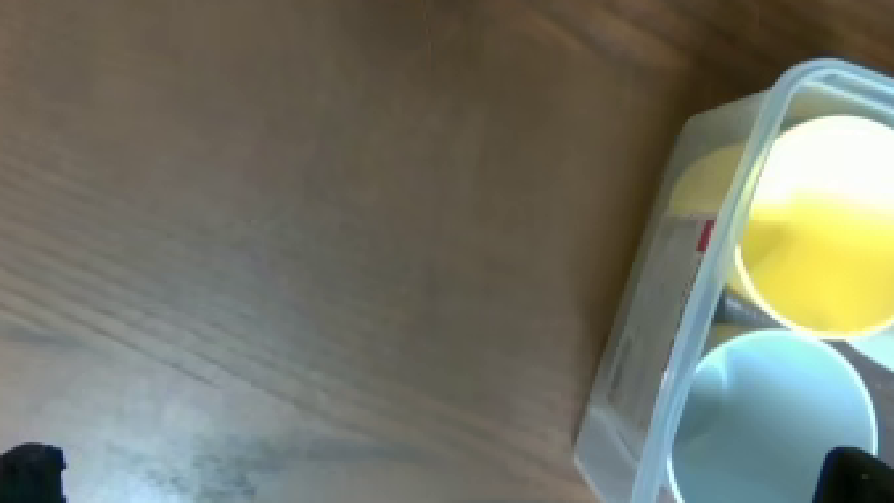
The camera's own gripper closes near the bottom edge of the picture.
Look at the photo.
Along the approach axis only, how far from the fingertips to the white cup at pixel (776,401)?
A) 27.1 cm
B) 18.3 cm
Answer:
B)
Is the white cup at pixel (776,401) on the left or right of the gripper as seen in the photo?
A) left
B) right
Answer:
B)
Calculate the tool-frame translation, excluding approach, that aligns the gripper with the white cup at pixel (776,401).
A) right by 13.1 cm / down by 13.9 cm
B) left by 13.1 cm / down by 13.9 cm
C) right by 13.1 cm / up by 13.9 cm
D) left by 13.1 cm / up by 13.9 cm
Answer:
A)
